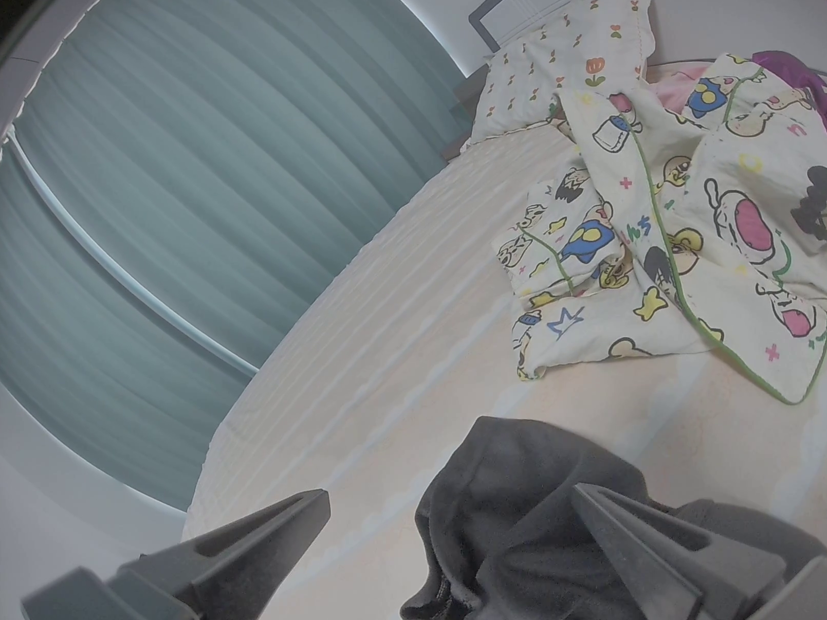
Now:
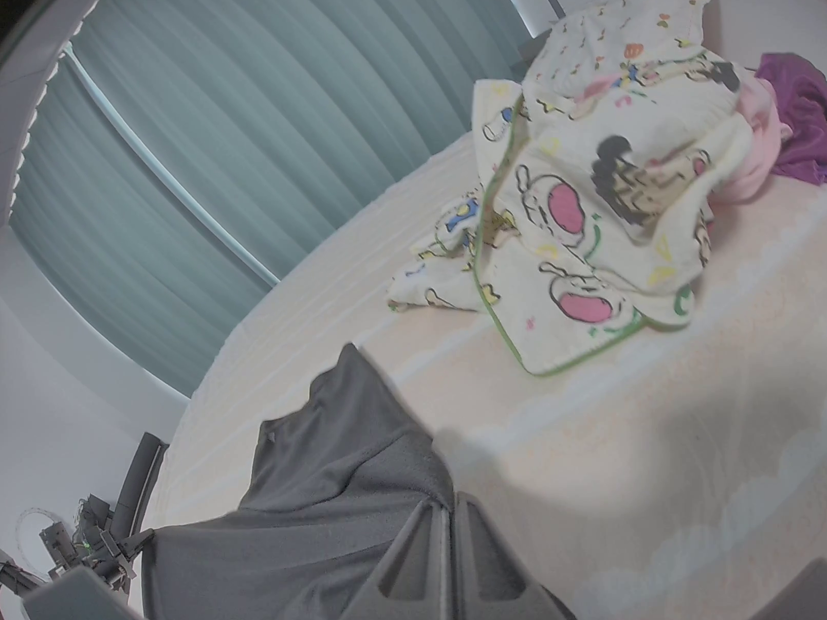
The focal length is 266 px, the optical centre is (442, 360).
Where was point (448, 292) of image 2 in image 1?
[646, 338]
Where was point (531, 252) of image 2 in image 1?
[733, 274]
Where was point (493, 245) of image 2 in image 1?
[678, 272]
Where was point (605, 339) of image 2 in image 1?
[821, 348]
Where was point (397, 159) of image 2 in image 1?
[355, 217]
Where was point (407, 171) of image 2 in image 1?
[371, 231]
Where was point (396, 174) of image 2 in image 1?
[358, 232]
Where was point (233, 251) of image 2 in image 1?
[201, 345]
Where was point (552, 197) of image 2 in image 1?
[738, 214]
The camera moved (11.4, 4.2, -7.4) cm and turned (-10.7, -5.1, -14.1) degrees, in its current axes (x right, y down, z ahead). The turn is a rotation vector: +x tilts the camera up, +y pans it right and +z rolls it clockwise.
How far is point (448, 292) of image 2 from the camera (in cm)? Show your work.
In image 1: (646, 338)
Lens distortion: too large to triangulate
Estimated depth ≈ 17.8 cm
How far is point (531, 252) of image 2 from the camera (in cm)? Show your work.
In image 1: (733, 274)
Lens distortion: too large to triangulate
Estimated depth ≈ 14.2 cm
